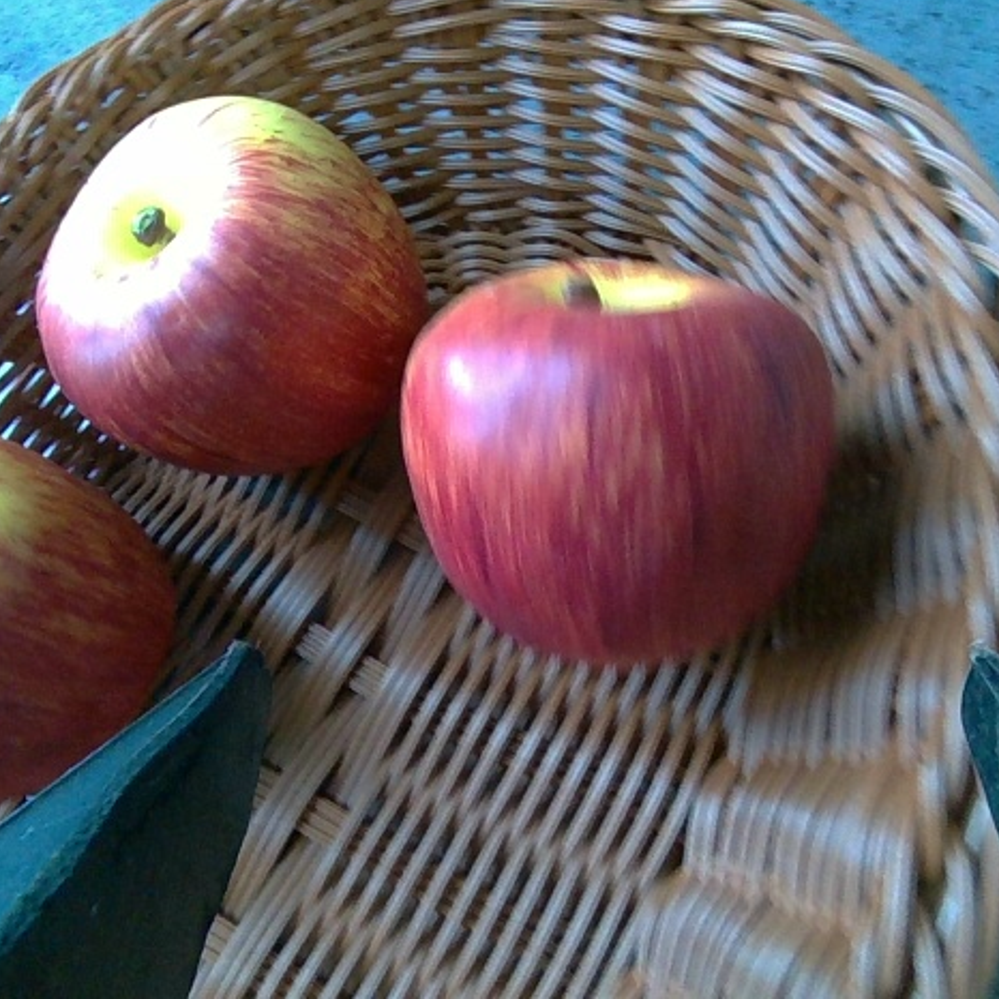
**Please indicate whether the wicker basket near (491, 817) is to the left or right of the robot's gripper in the image.
A) right
B) left**
B

**Does the red apple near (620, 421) fall outside a 0.05 meters radius around the gripper's fingertips?
A) Yes
B) No**
B

**If a person carried the red apple to the wicker basket near (491, 817), would they be moving it farther from the camera or closer to the camera?
A) farther
B) closer**
A

**On screen, is the wicker basket near (491, 817) positioned down or up compared with the red apple?
A) up
B) down**
B

